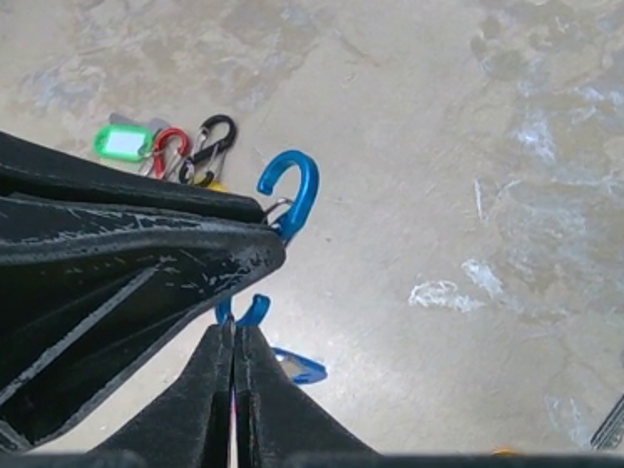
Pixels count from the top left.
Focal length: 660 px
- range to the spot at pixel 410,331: 31.0 cm.
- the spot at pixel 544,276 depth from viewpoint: 30.0 cm.
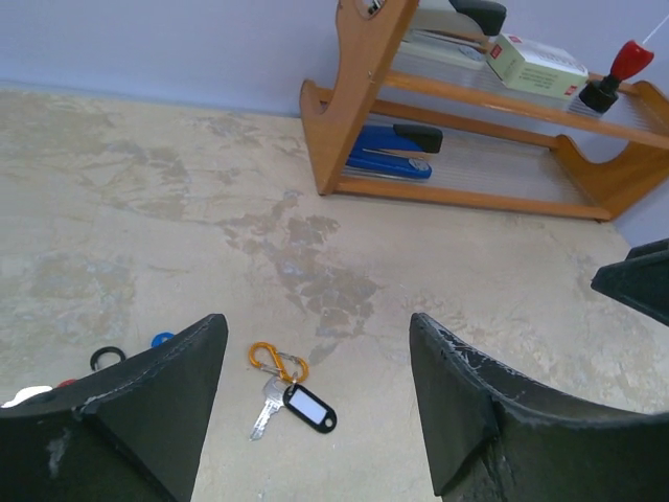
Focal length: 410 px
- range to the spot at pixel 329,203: 47.1 cm.
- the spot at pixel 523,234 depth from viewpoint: 56.3 cm.
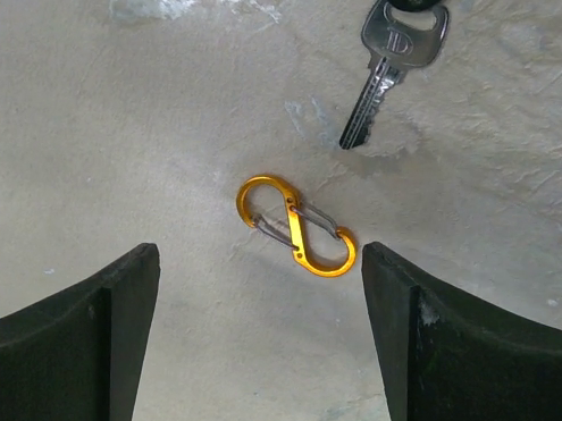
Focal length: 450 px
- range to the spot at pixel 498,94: 14.0 cm.
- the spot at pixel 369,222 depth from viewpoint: 16.7 cm.
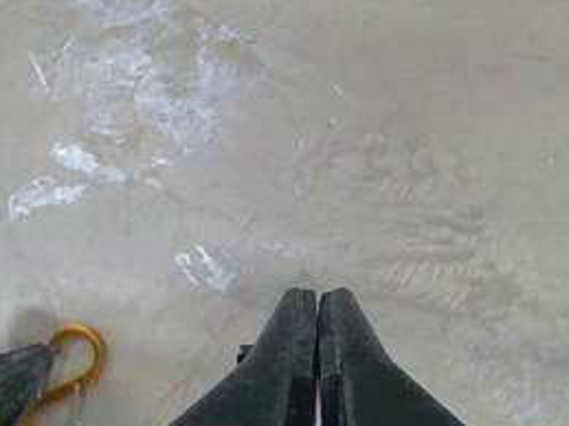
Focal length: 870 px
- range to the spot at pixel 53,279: 34.0 cm.
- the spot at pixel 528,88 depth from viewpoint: 31.1 cm.
